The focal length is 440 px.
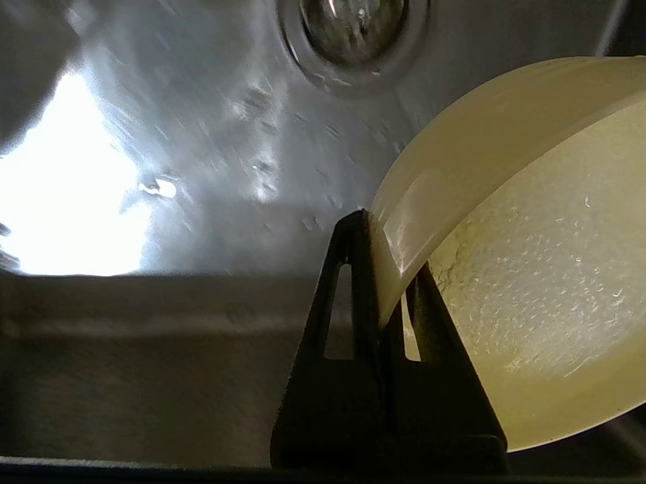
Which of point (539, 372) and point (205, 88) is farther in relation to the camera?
point (205, 88)

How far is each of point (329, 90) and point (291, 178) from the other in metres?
0.08

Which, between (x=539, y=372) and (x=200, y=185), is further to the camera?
(x=200, y=185)

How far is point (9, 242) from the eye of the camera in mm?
311

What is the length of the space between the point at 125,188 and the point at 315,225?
0.15 m

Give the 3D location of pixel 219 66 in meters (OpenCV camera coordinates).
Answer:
(-0.075, -0.126, 0.314)

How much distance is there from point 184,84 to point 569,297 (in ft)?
0.90

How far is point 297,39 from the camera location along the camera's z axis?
1.064 ft

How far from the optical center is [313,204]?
0.38 m

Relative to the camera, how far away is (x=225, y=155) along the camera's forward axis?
1.115ft

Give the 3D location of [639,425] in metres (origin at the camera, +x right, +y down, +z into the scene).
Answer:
(0.265, 0.154, 0.360)

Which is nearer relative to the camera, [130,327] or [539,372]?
[539,372]

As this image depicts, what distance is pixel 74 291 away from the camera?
0.34 m

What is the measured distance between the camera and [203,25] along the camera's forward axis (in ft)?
0.99

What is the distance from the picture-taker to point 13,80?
0.28 m

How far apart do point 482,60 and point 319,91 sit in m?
0.14

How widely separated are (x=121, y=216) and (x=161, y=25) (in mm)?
138

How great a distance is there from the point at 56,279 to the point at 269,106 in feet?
0.69

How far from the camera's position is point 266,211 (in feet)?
1.21

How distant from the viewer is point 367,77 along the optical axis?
0.35m

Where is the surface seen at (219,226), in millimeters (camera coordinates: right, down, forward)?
(-85, -13, 359)
